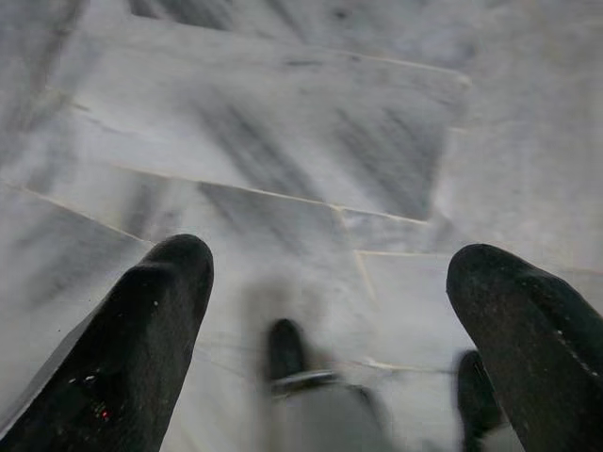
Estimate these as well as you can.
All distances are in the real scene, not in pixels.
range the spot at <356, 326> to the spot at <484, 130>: 18 inches.
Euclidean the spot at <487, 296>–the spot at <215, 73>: 32 inches.
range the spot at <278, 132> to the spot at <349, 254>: 11 inches.
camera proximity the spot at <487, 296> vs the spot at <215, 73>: The spot at <487, 296>.
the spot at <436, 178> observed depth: 28 inches.
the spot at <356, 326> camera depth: 26 inches.
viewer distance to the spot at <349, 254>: 27 inches.
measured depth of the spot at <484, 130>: 30 inches.
